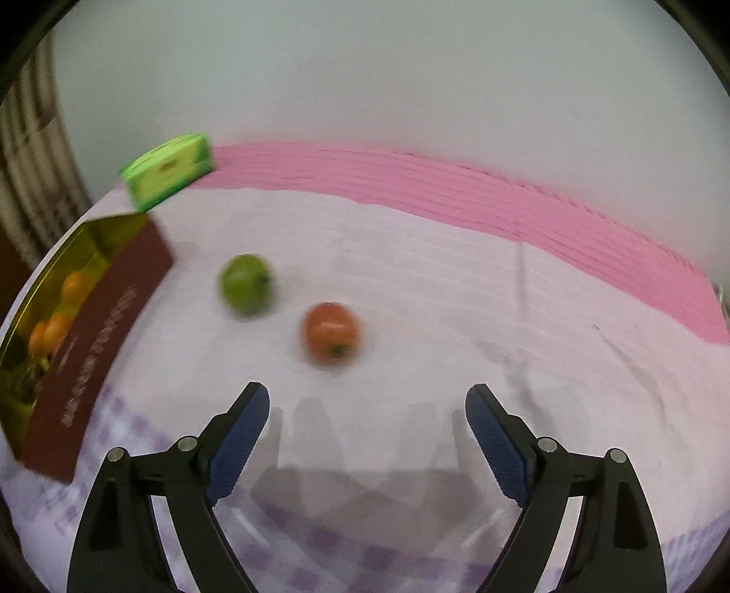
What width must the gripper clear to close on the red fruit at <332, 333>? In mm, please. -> 31mm
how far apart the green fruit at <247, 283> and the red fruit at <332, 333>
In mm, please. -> 64mm
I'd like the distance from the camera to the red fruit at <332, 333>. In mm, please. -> 140mm
